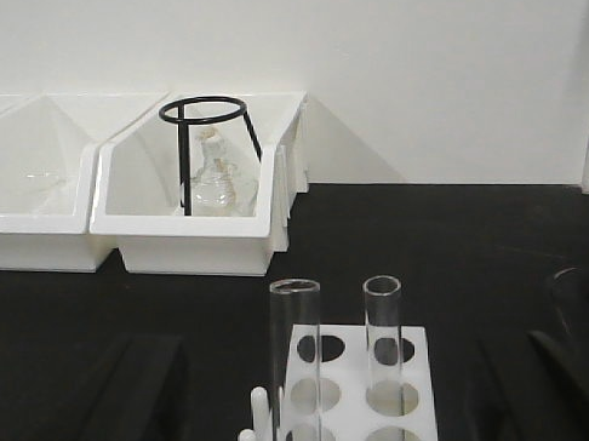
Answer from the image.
Prompt: Where in the image can you see the flask?
Response: (218, 187)

